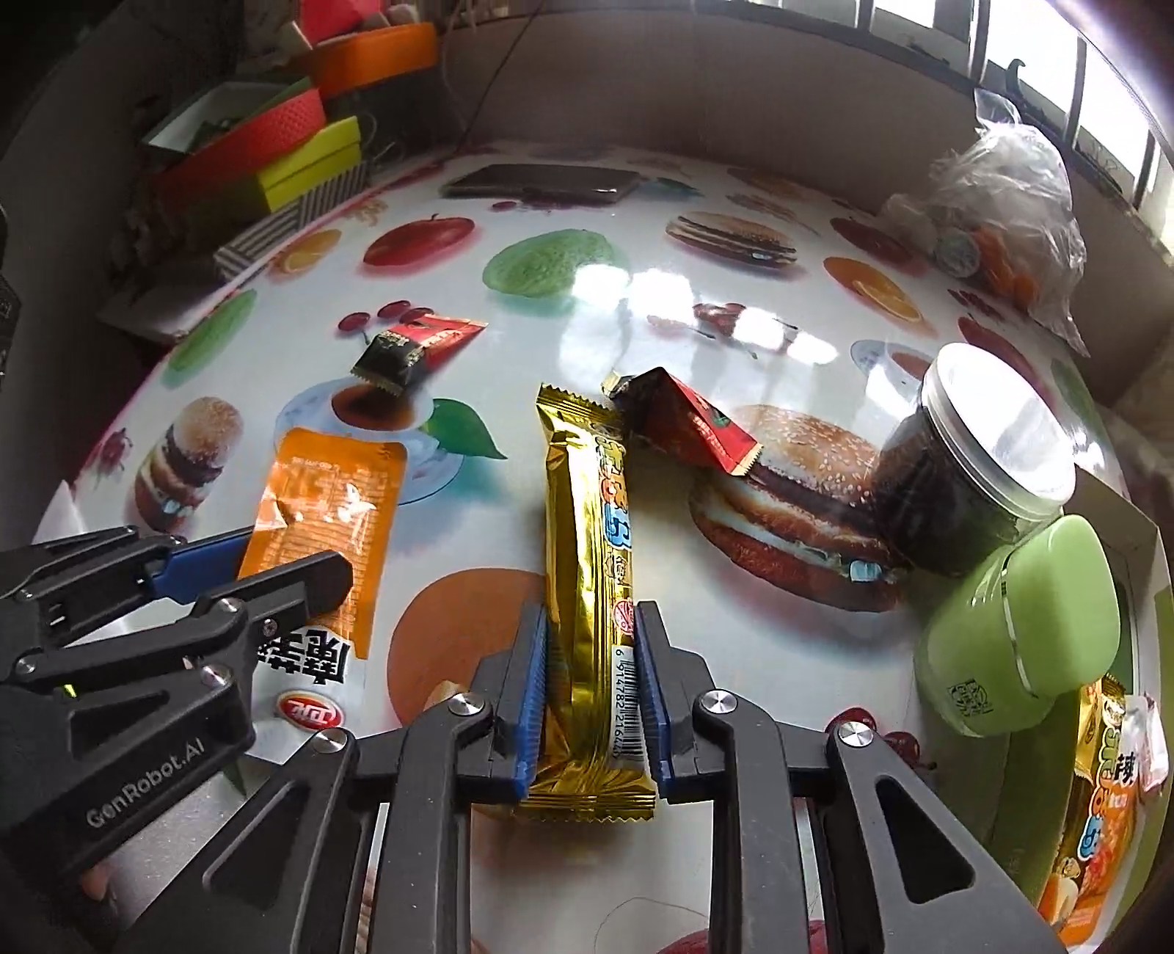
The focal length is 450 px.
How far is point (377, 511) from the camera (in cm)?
14.6
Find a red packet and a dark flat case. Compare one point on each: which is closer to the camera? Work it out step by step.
Red packet: at (687, 421), depth ≈ 14.6 cm
Dark flat case: at (544, 184), depth ≈ 30.7 cm
Compare the depths: 14.6 < 30.7
Closer: red packet
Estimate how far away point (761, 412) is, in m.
0.174
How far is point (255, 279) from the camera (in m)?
0.277
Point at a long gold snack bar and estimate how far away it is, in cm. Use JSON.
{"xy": [587, 543], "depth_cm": 11.5}
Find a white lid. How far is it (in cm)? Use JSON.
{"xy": [970, 469], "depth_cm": 9.6}
